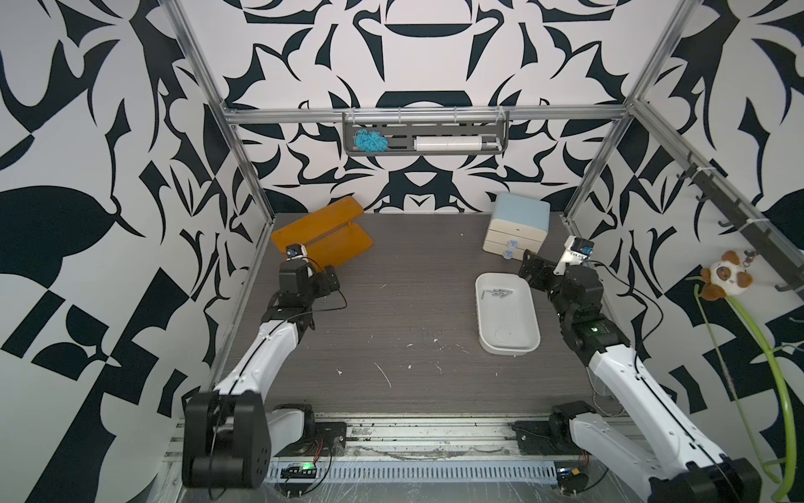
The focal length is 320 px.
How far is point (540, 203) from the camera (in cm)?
103.8
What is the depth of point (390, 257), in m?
1.097
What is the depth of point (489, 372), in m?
0.855
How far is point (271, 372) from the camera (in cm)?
51.0
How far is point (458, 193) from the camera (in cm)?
119.7
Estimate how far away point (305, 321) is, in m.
0.641
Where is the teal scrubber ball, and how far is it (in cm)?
(365, 139), 92.1 cm
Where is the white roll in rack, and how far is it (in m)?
(421, 143), 0.917 m
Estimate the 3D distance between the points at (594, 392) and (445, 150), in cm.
75.7
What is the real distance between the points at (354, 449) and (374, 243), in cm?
61.9
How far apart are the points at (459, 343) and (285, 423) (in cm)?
49.5
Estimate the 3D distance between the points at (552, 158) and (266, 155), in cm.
96.4
